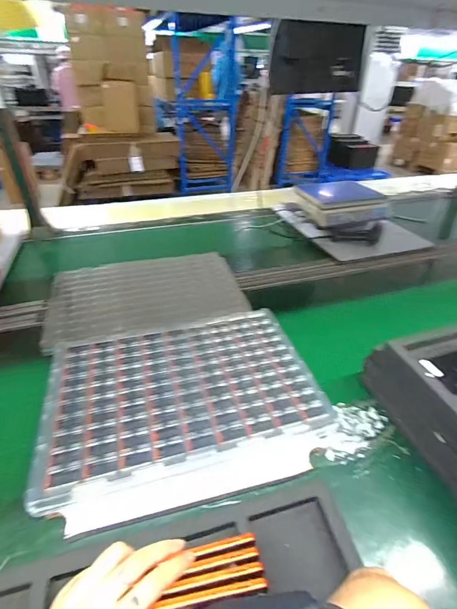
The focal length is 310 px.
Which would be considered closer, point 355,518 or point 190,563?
point 190,563

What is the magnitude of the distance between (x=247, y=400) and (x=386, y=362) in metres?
0.25

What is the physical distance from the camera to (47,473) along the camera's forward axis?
0.42 m

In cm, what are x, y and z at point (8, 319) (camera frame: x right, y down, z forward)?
(-55.8, 3.9, 79.6)

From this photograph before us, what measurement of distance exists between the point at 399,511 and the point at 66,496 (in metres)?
0.46

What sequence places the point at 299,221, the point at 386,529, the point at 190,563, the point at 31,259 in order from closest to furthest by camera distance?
the point at 190,563 → the point at 386,529 → the point at 31,259 → the point at 299,221

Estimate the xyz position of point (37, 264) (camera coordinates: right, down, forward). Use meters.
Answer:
(-0.678, -0.143, 1.114)

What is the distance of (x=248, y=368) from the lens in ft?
1.93

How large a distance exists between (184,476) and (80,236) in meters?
1.05

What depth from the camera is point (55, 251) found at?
1157 mm

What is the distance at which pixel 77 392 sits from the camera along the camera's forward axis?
0.53 m

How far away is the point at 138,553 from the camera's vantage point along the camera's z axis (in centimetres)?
29.5

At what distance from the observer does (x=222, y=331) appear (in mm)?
674

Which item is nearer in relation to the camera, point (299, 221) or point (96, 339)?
point (96, 339)

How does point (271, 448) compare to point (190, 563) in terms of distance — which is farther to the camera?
point (271, 448)

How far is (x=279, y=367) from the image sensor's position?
23.18 inches

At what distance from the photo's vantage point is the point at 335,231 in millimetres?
1118

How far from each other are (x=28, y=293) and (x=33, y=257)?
12.9 cm

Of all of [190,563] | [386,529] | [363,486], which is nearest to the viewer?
[190,563]

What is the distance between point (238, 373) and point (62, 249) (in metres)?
0.94

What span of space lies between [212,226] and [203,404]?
1123 millimetres

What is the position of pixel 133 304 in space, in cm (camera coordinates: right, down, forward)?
(-23.2, -0.1, 76.6)

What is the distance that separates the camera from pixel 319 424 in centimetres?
49.7
